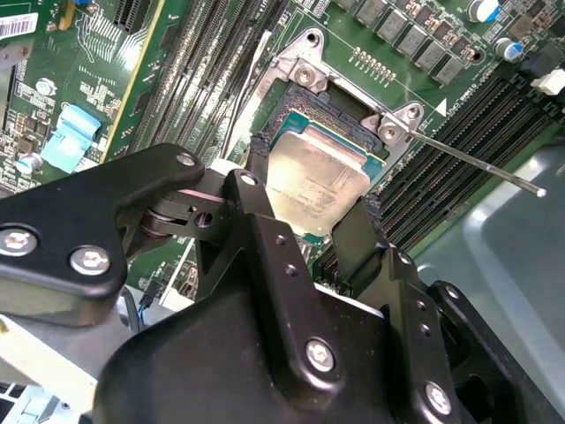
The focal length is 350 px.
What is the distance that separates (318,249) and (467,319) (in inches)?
4.32

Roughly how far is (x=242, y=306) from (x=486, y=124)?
14.4 centimetres

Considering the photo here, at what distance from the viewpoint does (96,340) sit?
60mm

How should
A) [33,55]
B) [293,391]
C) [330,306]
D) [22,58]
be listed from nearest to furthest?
[293,391] → [330,306] → [22,58] → [33,55]

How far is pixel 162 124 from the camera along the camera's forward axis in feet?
0.54

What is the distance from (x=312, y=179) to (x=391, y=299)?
63 millimetres

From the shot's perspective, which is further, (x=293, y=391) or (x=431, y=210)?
(x=431, y=210)

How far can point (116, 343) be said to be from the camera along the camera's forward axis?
0.201 feet

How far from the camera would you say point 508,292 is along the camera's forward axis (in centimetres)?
14.9

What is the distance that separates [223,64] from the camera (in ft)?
0.49

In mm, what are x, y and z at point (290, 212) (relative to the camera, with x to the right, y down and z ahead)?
(4, 1, 155)

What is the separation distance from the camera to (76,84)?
0.16m

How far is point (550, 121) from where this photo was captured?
15.4 centimetres

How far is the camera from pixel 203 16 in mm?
140

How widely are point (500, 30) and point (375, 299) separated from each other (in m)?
0.12

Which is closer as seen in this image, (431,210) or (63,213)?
(63,213)

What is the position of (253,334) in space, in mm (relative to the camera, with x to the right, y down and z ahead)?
(-5, 24, 67)

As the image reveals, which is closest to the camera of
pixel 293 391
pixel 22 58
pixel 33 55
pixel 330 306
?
pixel 293 391

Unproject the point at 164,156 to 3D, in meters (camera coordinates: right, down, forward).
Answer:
(-0.033, -0.015, 0.101)

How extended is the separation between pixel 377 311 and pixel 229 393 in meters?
0.05

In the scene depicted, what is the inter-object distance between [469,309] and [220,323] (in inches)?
3.26

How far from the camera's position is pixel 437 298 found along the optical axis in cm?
11.1

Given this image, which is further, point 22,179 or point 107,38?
point 22,179
